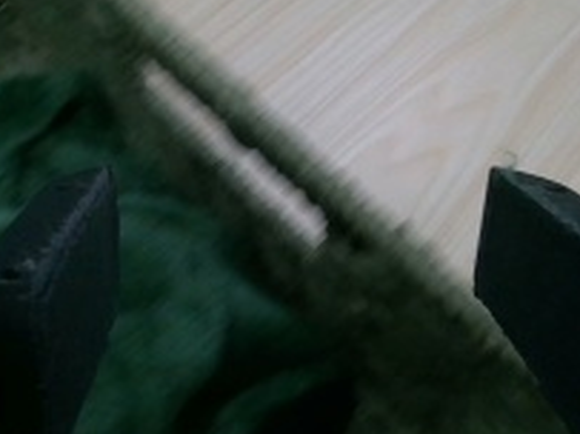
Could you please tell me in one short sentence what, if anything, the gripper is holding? The gripper's jaws are open and do not appear to be holding anything.
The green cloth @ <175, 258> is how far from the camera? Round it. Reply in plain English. From the look of it, the green cloth @ <175, 258> is 21 centimeters from the camera.
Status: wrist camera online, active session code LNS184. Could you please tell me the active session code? LNS184
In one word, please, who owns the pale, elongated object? Unknown
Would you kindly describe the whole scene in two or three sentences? The blurry photo looks down between two dark gripper jaws at a pale, wood-grained surface and a dark olive-green mat or rug with a diagonal edge. A long, whitish object lies on the mat, near its edge. Rumpled deep green fabric fills much of the left side.
